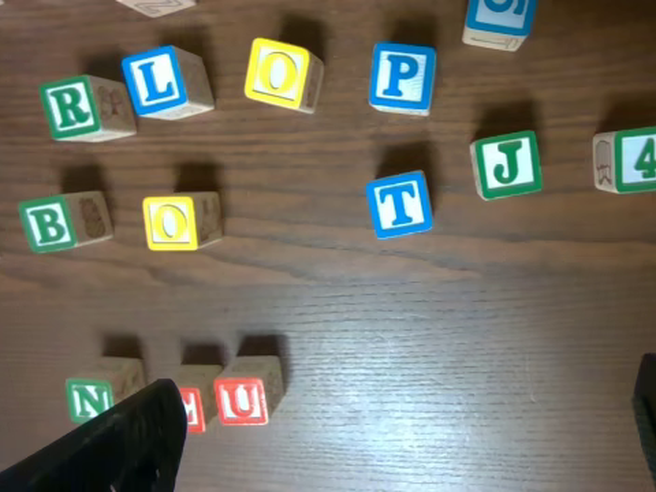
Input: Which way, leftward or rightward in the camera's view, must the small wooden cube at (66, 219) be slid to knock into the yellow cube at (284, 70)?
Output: rightward
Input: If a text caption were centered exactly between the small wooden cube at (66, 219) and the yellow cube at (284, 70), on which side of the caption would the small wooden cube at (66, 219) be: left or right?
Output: left
